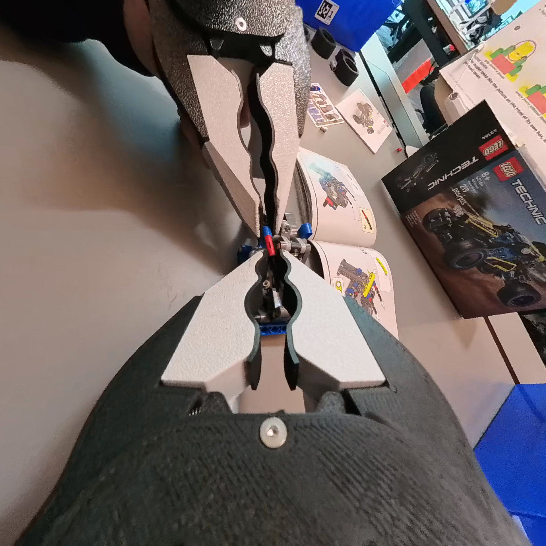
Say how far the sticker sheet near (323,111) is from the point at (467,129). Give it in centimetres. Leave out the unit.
20
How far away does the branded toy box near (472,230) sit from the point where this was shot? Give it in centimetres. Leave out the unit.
31
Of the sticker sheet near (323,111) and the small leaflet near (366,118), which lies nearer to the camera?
sticker sheet
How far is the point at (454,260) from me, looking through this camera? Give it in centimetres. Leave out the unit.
34
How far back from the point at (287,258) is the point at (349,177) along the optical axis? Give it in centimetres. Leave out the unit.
20
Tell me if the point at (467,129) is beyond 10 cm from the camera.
Yes
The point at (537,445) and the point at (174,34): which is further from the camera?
point at (537,445)
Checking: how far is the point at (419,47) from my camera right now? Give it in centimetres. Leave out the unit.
201
